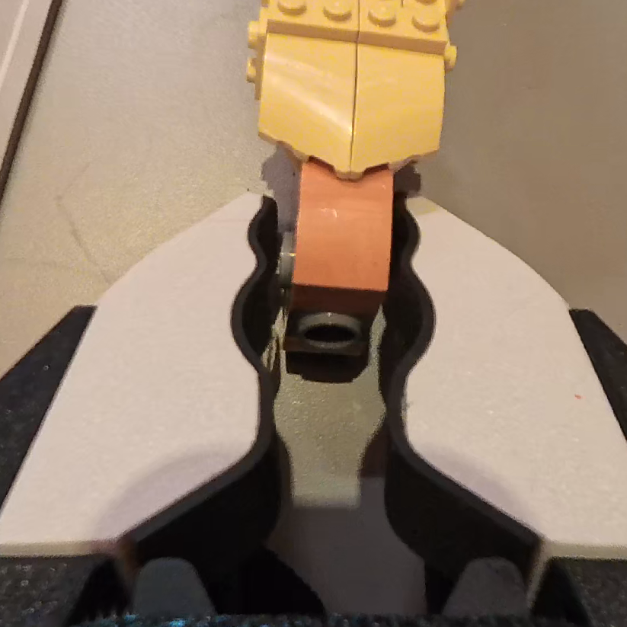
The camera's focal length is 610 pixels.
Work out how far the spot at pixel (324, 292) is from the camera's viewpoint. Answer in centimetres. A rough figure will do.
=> 10 cm.
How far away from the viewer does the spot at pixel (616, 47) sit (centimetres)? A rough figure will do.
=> 16 cm.
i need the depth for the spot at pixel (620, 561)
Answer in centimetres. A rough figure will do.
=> 6 cm.
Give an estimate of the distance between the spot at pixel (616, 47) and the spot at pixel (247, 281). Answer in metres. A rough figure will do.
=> 0.14 m.
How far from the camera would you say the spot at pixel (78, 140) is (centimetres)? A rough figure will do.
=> 15 cm.
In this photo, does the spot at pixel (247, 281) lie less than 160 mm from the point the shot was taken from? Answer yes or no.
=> Yes.
